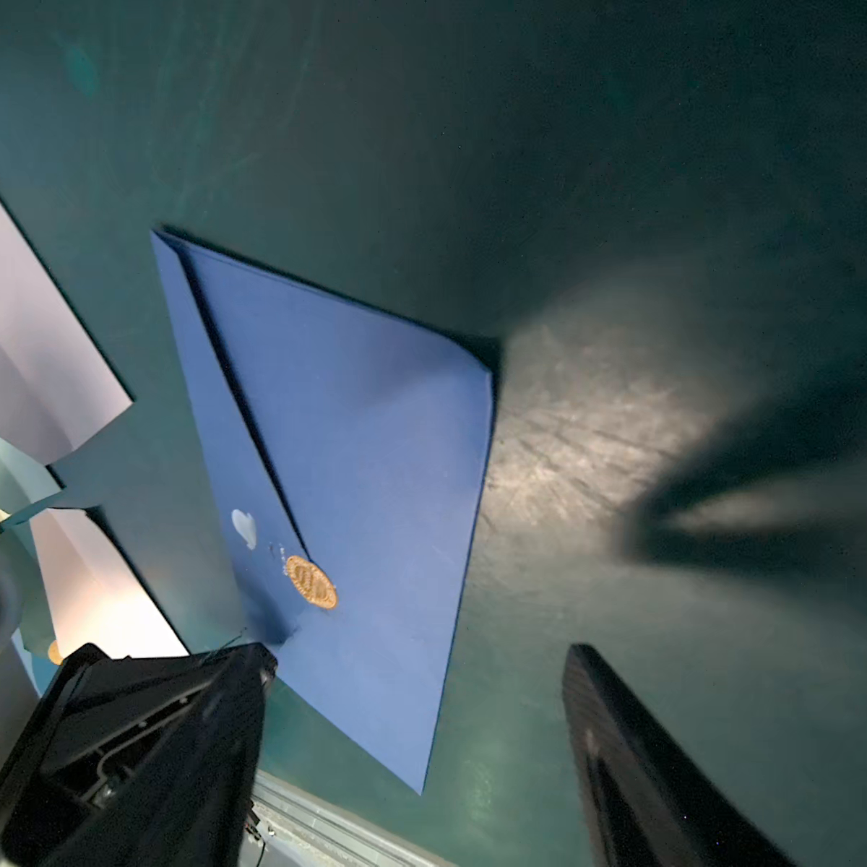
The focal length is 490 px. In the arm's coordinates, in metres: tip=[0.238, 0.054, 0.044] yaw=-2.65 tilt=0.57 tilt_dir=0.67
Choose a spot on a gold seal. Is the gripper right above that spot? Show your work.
Gold seal: pixel (311, 583)
Going straight down, the gripper lands at: (491, 544)
Gap right in the image: about -0.070 m
Gap up in the image: about -0.060 m
Image right, in the arm's axes = (cos(yaw), sin(yaw)) = (cos(-2.65), sin(-2.65)) = (-0.882, -0.472)
Image up, in the arm's axes = (-sin(yaw), cos(yaw)) = (0.472, -0.882)
Move = gap right * image right + gap up * image up = -0.070 * (-0.882, -0.472) + (-0.060) * (0.472, -0.882) = (0.033, 0.086) m
New position = tip + move = (0.238, 0.054) + (0.033, 0.086) = (0.271, 0.140) m
Length of the move = sqrt(0.033^2 + 0.086^2) = 0.092 m
Lined up (within 0.02 m)? 0.092 >= 0.02, so no
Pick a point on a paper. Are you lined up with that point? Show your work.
Paper: pixel (369, 464)
Going straight down, the gripper lands at: (491, 544)
Gap right in the image: about -0.038 m
Gap up in the image: about 0.009 m
Image right, in the arm's axes = (cos(yaw), sin(yaw)) = (cos(-2.65), sin(-2.65)) = (-0.882, -0.472)
Image up, in the arm's axes = (-sin(yaw), cos(yaw)) = (0.472, -0.882)
Move = gap right * image right + gap up * image up = -0.038 * (-0.882, -0.472) + 0.009 * (0.472, -0.882) = (0.038, 0.010) m
New position = tip + move = (0.238, 0.054) + (0.038, 0.010) = (0.276, 0.064) m
Length of the move = sqrt(0.038^2 + 0.010^2) = 0.039 m
Lined up (within 0.02 m)? 0.039 >= 0.02, so no
